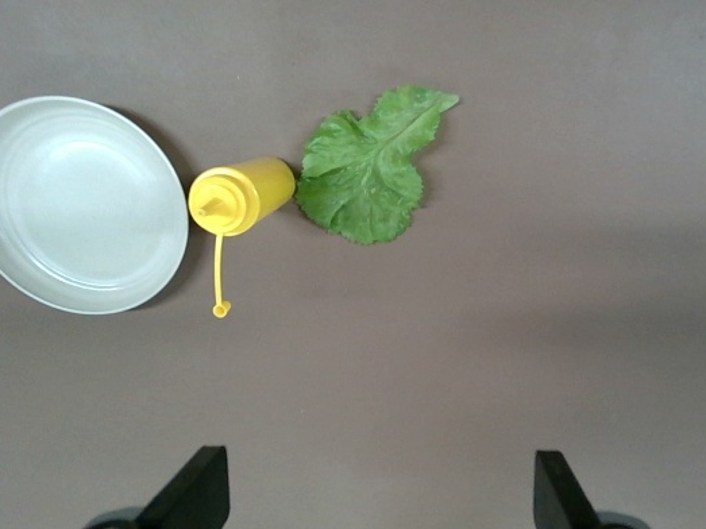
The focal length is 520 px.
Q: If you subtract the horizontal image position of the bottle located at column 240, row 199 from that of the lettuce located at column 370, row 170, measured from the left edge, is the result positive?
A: Yes
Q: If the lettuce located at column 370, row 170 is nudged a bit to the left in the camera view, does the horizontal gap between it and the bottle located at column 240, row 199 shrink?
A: Yes
